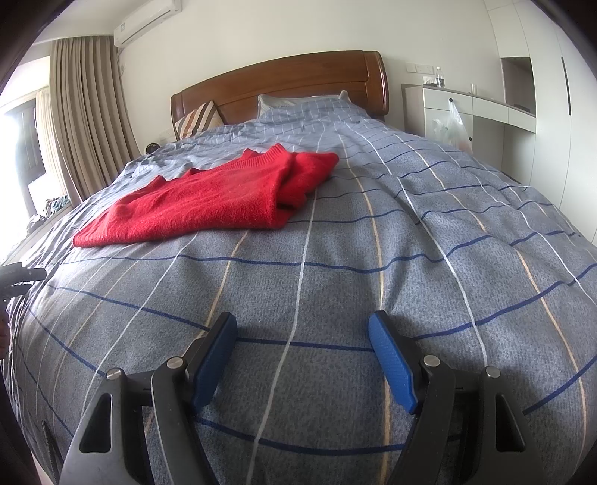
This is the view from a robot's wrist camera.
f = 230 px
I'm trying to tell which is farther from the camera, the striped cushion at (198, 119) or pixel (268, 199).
The striped cushion at (198, 119) is more distant.
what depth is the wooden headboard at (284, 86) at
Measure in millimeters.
It's about 1331 millimeters away.
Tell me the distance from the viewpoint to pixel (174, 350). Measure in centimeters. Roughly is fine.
Pixel (174, 350) sits about 9 centimeters away.
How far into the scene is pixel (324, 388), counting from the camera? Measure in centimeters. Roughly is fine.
Roughly 7 centimeters.
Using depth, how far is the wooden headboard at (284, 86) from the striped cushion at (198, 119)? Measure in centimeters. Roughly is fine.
Around 71 centimeters.
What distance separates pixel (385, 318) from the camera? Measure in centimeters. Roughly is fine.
It's roughly 9 centimeters from the lens.
